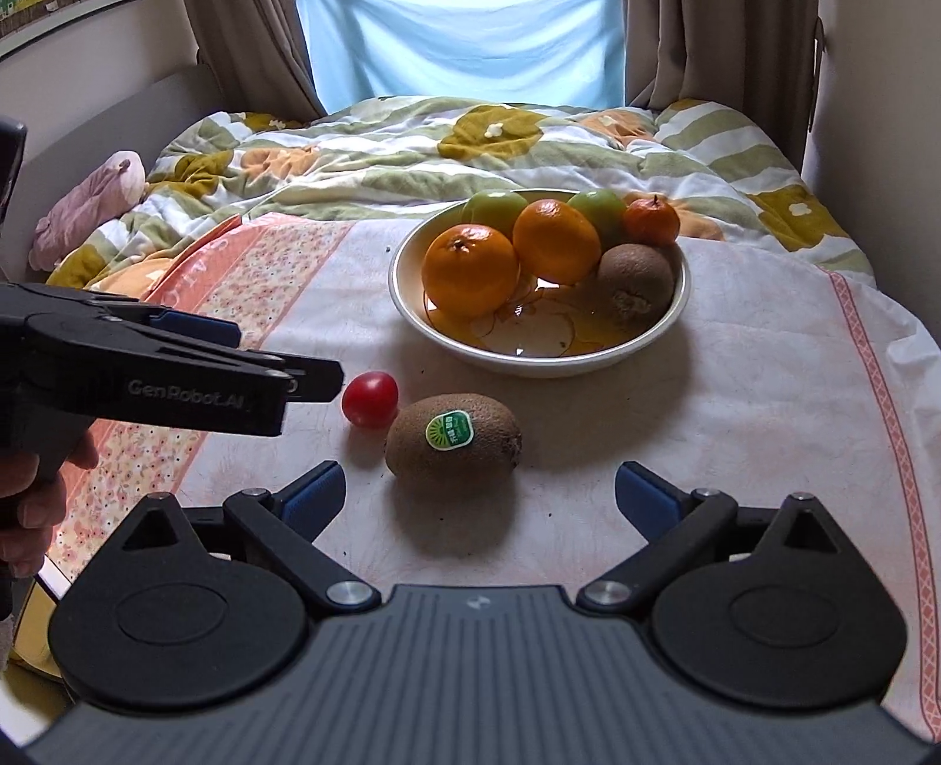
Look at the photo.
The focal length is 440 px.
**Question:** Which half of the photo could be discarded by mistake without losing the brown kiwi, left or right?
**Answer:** Left.

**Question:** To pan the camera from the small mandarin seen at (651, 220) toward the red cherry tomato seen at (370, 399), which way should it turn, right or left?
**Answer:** Left.

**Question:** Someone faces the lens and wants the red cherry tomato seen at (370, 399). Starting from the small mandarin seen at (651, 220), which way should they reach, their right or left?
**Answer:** Right.

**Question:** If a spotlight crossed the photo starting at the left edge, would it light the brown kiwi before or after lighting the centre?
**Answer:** After.

